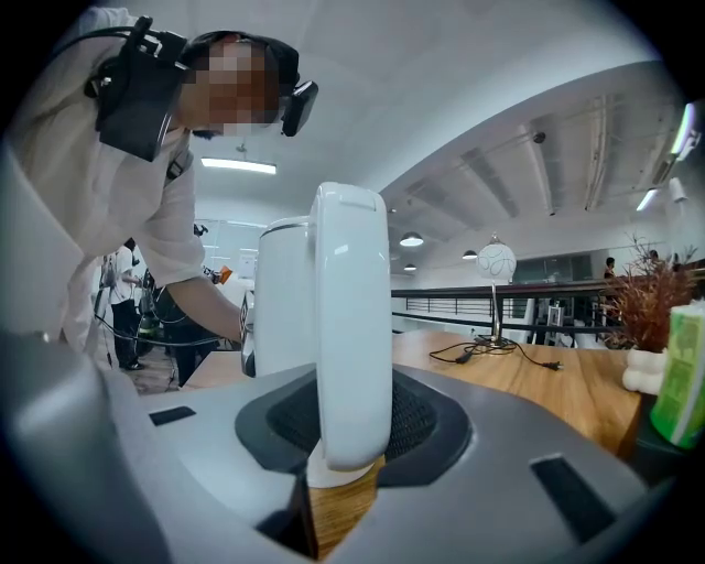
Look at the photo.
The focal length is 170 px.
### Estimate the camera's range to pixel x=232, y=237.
9.7 feet

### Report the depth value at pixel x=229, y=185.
9.2 feet

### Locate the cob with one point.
No cob in this image

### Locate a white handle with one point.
x=350, y=321

